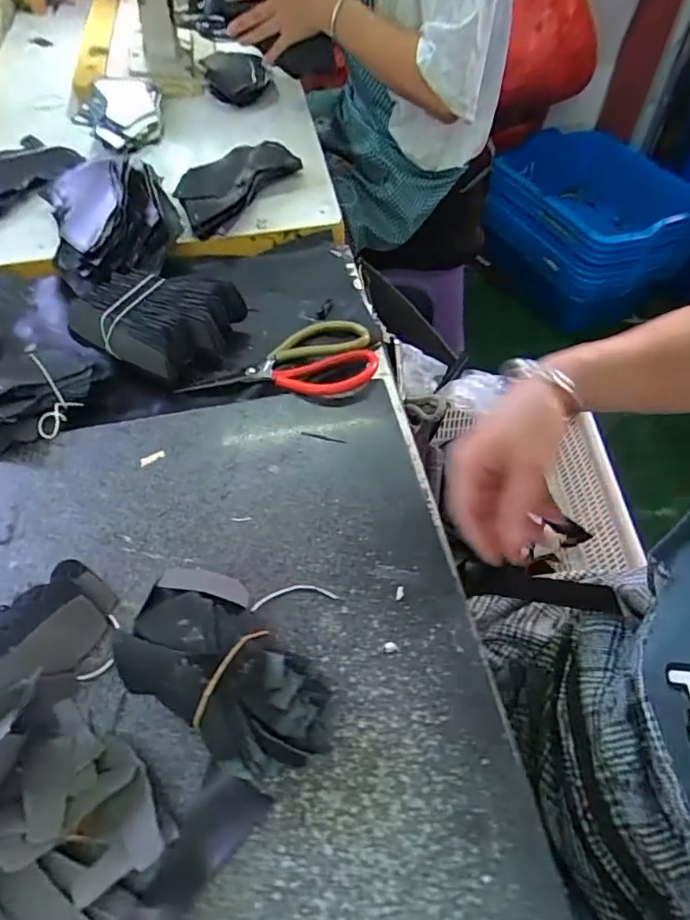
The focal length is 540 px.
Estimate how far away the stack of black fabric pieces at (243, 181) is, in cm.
67.3
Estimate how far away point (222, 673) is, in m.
0.29
